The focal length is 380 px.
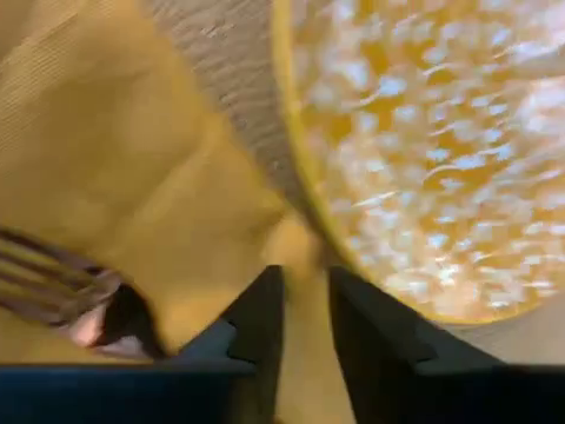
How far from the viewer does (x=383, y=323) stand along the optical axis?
0.230 feet

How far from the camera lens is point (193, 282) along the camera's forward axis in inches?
4.96

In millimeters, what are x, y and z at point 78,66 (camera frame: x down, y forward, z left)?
(-40, 103, 56)

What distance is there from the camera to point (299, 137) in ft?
0.424

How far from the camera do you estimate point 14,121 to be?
100mm

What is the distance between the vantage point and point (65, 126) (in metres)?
0.105

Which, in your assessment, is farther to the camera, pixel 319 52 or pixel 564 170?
pixel 564 170

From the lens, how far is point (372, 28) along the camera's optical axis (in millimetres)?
138

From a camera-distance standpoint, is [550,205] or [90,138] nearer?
[90,138]

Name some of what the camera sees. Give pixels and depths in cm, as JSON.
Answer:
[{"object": "fork", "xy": [20, 270], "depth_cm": 10.5}]

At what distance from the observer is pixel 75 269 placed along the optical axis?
0.112 m

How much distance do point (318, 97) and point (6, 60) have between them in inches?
3.60

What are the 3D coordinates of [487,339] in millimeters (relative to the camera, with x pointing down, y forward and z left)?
(71, 215, -115)

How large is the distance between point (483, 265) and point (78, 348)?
0.566 ft

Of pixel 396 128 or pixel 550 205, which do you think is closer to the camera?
pixel 396 128

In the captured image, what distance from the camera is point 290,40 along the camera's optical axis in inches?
4.85

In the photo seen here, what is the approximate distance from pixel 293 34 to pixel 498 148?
0.371ft

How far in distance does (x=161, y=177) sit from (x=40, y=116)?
0.120 feet
